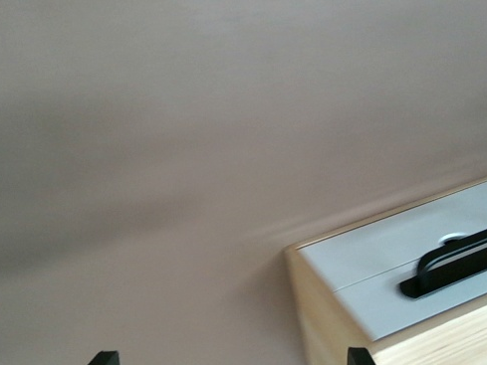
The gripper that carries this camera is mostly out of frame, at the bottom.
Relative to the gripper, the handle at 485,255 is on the right.
